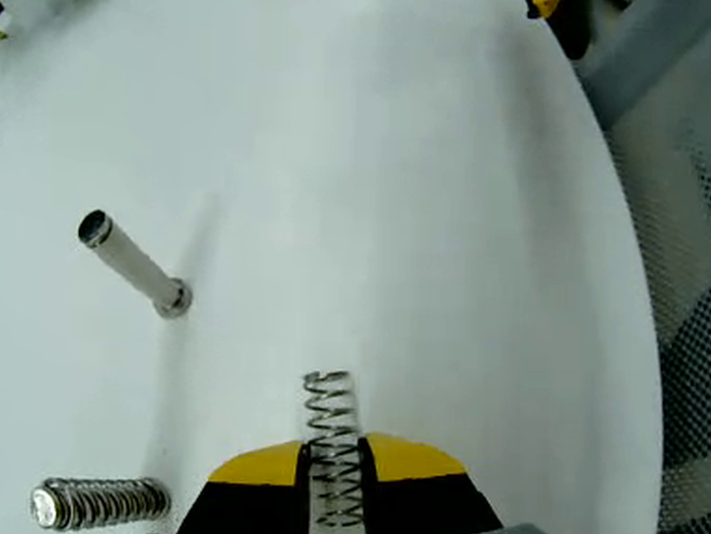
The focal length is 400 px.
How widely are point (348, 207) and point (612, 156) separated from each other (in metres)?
0.161

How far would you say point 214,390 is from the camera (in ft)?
0.447

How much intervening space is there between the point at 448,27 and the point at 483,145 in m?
0.112

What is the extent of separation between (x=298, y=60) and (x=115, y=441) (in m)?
0.224

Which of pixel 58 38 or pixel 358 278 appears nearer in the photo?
pixel 358 278

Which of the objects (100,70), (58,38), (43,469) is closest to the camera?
(43,469)

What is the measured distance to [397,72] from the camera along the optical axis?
206 millimetres

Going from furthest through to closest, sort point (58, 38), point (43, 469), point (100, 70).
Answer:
point (58, 38), point (100, 70), point (43, 469)

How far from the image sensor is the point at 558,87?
0.198 m

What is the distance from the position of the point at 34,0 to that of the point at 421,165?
54.8 centimetres

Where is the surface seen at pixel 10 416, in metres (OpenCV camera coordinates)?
(-0.167, 0.076, 0.129)

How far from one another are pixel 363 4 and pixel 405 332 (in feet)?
0.779

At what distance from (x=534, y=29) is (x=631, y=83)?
90 mm

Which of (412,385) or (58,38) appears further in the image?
(58,38)

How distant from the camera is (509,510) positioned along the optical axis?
0.368 ft

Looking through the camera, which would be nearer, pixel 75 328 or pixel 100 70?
pixel 75 328

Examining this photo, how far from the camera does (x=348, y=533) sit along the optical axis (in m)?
0.113

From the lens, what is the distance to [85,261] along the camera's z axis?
0.538 ft

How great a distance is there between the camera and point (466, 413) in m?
0.129

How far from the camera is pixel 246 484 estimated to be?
7.9 cm

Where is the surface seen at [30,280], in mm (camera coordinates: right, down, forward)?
(-174, 8, 161)

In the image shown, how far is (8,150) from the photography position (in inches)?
8.42

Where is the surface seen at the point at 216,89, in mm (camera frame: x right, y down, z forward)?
(-82, -107, 210)
